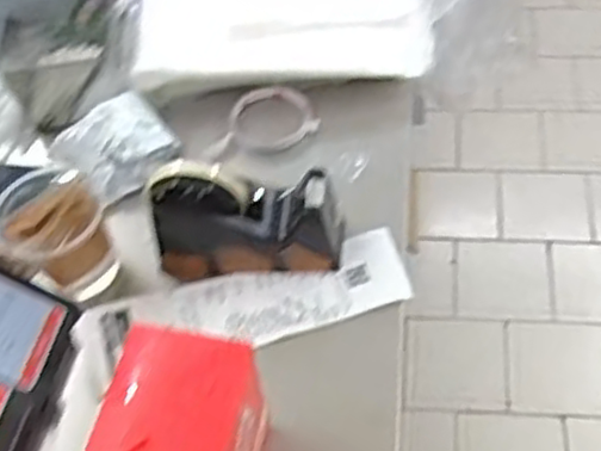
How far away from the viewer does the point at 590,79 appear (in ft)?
6.532

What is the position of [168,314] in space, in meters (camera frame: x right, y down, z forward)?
(-0.112, 0.076, 0.694)

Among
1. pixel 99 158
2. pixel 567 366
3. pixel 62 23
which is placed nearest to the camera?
pixel 99 158

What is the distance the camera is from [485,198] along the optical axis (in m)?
1.868

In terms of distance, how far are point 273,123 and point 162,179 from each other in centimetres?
18.8

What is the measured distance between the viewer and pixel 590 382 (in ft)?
4.949

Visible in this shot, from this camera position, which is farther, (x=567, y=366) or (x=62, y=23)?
(x=567, y=366)

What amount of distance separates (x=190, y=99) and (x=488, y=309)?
0.965 m

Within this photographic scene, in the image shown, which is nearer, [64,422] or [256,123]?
[64,422]

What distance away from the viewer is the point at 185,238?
70.5 cm

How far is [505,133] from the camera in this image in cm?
191.2

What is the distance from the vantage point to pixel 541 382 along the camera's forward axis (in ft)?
5.065

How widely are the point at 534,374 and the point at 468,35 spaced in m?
0.892

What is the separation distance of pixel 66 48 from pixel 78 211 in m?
0.327

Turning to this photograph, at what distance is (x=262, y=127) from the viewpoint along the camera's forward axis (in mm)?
830

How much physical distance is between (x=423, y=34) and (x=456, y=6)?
0.055 metres

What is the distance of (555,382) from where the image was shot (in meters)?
1.538

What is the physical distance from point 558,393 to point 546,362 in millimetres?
65

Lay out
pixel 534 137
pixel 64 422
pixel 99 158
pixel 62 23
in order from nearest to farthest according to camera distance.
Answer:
pixel 64 422 < pixel 99 158 < pixel 62 23 < pixel 534 137

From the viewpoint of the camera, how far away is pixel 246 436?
0.551 m

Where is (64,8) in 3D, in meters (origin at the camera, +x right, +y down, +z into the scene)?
(-0.258, -0.239, 0.904)

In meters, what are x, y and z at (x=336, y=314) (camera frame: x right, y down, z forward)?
(0.031, 0.076, 0.678)

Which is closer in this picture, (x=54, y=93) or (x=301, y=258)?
(x=301, y=258)
